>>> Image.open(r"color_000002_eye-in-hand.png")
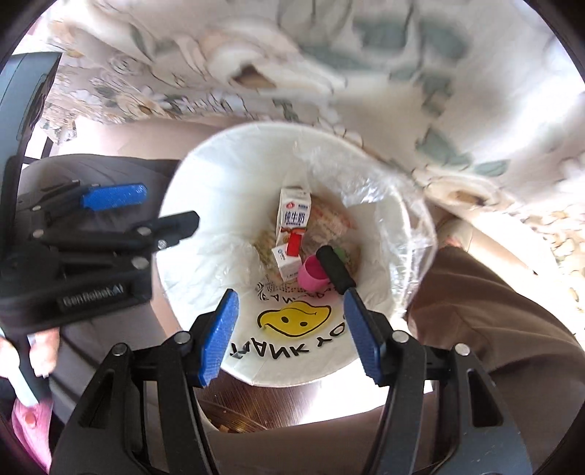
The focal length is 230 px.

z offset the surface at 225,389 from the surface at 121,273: 20 cm
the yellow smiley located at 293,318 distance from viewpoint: 30 cm
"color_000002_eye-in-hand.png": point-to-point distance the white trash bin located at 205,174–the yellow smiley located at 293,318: 22 cm
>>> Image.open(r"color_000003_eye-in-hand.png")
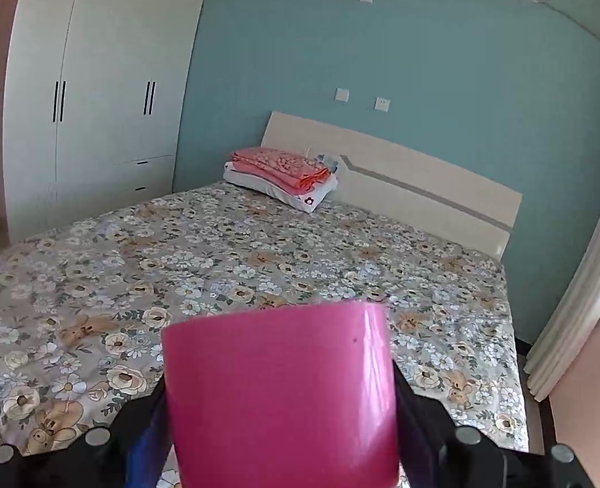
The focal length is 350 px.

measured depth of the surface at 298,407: 7 cm
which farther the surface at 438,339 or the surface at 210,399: the surface at 438,339
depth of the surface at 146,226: 140 cm
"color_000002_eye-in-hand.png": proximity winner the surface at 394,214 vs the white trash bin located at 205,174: the surface at 394,214
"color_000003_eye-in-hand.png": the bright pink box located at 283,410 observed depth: 7 cm
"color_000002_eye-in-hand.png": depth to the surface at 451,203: 14 cm
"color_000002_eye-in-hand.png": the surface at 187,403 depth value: 4 cm
